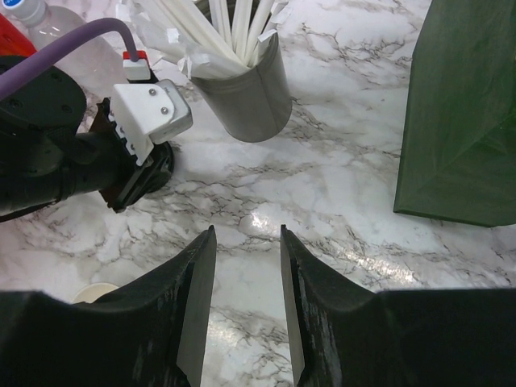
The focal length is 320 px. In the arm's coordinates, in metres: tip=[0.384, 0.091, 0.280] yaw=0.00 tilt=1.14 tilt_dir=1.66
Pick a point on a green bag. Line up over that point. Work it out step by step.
Green bag: at (457, 164)
Where the gripper would land: (296, 262)
Offset right in the picture ≈ 0.124 m
Offset up in the picture ≈ 0.051 m
Picture right, in the arm's axes = (cos(yaw), sin(yaw)) = (cos(0.00), sin(0.00)) = (1.000, 0.000)
Picture up, in the arm's axes = (-sin(yaw), cos(yaw)) = (0.000, 1.000)
Move = offset right × picture right + offset up × picture up = 0.124 × (1.000, 0.000) + 0.051 × (0.000, 1.000) = (0.124, 0.051) m
Goal = tip + move = (0.384, 0.091) + (0.124, 0.051) = (0.508, 0.142) m
Length of the move = √(0.124² + 0.051²) = 0.134 m
Already lined up (within 0.02 m)? 0.134 ≥ 0.02, so no
